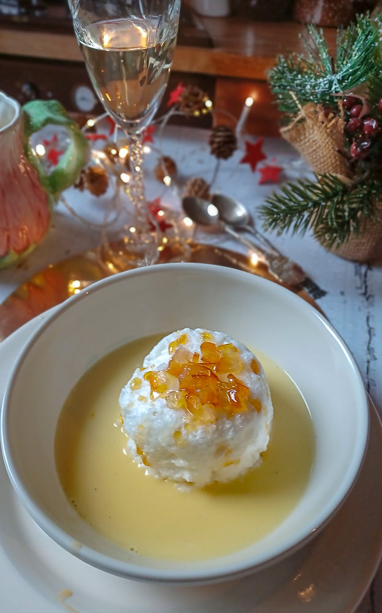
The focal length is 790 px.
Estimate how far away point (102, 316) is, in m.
0.427
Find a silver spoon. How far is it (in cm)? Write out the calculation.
Position in the image: (270, 258)
Opposite edges: (183, 198), (302, 282)
Size in pixels = sqrt((302 - 183)**2 + (282 - 198)**2) = 146 px
Actual size ~ 9.8 cm
Depth = focal length * actual size / size in pixels = 790 * 9.8 / 146 = 53.0 cm
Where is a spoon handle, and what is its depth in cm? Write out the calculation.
Position in the image: (273, 261)
Opposite edges: (222, 224), (302, 281)
Size in pixels = sqrt((302 - 222)**2 + (281 - 224)**2) = 98 px
Actual size ~ 6.3 cm
Depth = focal length * actual size / size in pixels = 790 * 6.3 / 98 = 50.8 cm
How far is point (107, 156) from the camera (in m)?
0.581
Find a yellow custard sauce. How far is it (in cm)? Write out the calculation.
Position in the image: (161, 500)
Opposite edges: (55, 452), (301, 493)
Size in pixels = sqrt((301 - 55)**2 + (493 - 452)**2) = 249 px
Actual size ~ 12.0 cm
Depth = focal length * actual size / size in pixels = 790 * 12.0 / 249 = 38.1 cm
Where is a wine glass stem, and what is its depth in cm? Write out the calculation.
Position in the image: (137, 182)
Opposite edges: (133, 134), (142, 231)
Size in pixels = sqrt((142 - 133)**2 + (231 - 134)**2) = 97 px
Actual size ~ 6.4 cm
Depth = focal length * actual size / size in pixels = 790 * 6.4 / 97 = 52.1 cm
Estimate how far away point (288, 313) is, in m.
0.418
